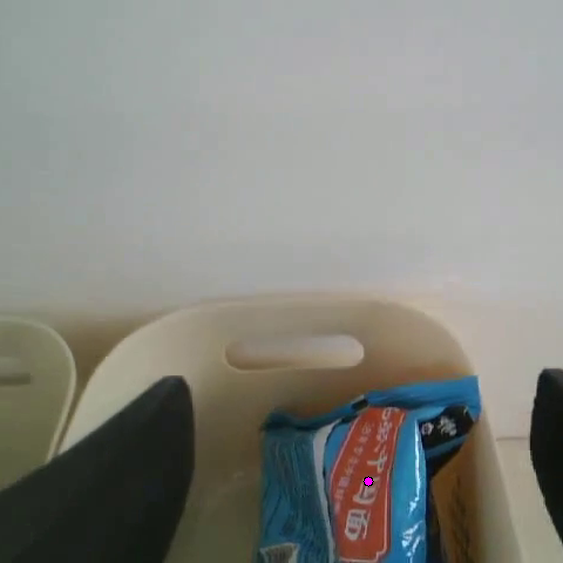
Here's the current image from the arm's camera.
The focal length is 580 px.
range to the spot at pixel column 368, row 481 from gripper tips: 14 cm
